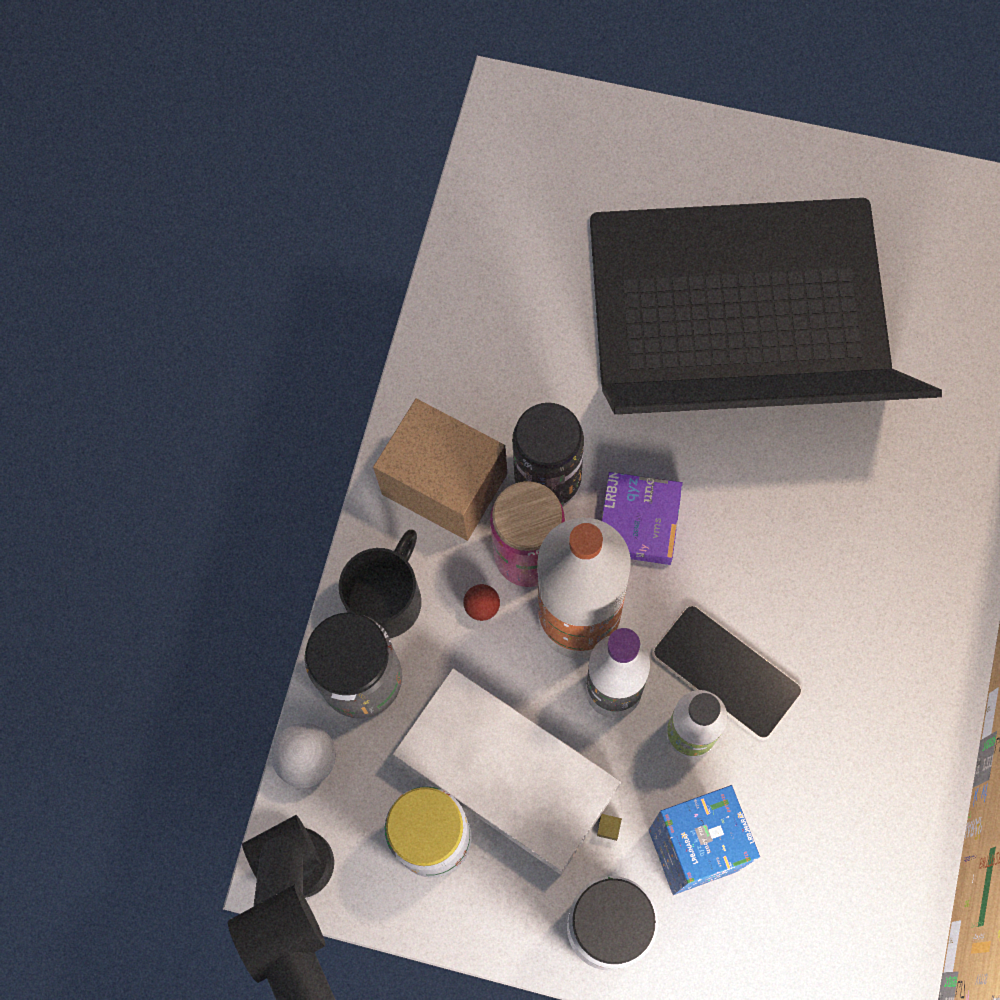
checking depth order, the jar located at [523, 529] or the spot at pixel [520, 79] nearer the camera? the jar located at [523, 529]
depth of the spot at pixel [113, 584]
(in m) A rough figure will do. 2.5m
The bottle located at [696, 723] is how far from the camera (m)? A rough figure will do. 1.5m
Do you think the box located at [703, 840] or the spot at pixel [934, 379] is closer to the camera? the box located at [703, 840]
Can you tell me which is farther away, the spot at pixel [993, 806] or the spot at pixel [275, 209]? the spot at pixel [275, 209]
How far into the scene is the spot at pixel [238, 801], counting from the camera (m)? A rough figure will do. 2.4m
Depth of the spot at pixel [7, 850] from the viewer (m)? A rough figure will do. 2.4m
